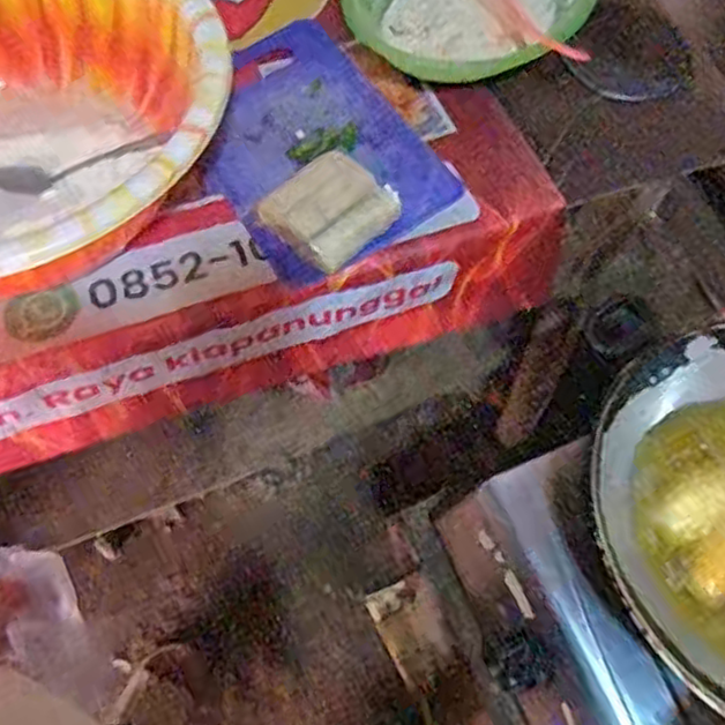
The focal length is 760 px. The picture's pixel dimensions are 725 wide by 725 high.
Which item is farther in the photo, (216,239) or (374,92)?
(374,92)

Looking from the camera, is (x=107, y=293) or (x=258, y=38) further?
(x=258, y=38)

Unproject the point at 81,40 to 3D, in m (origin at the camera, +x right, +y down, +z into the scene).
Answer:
(-0.285, -0.325, 0.711)

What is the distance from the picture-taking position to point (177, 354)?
660mm

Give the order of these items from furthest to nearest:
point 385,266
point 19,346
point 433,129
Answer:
point 433,129 → point 385,266 → point 19,346

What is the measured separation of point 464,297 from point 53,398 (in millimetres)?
390

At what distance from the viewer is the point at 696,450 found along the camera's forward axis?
677mm

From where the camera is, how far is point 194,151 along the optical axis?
519mm

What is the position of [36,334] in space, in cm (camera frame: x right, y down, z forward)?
(-26.3, -2.5, 60.4)

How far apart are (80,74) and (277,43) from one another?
21.1 cm

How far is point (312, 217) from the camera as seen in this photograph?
2.043 feet

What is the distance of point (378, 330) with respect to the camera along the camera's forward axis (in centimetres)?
74.9

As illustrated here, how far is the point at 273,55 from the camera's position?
0.77 metres

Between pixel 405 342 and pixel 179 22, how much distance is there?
0.37m

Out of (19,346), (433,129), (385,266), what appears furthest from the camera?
(433,129)

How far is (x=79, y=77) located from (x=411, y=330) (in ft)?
1.41

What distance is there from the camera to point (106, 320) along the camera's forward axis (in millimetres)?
616

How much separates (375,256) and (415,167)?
0.11 metres

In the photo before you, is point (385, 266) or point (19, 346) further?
point (385, 266)

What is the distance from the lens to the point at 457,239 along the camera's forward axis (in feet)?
2.22

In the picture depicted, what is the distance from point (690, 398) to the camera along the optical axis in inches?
26.77

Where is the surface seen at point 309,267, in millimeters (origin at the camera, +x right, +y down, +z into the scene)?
(-44, -82, 631)

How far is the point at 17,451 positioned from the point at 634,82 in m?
0.70
